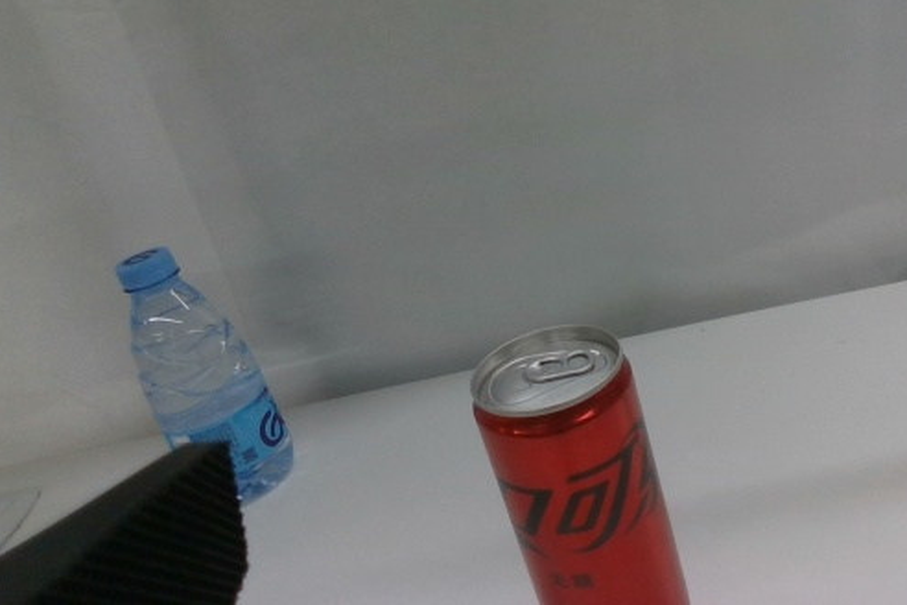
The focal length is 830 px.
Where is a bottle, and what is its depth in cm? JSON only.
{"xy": [209, 393], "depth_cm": 50.8}
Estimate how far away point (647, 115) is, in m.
0.564
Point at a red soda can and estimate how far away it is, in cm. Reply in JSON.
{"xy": [555, 403], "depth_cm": 25.9}
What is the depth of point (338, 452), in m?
0.561
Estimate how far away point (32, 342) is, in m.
0.620
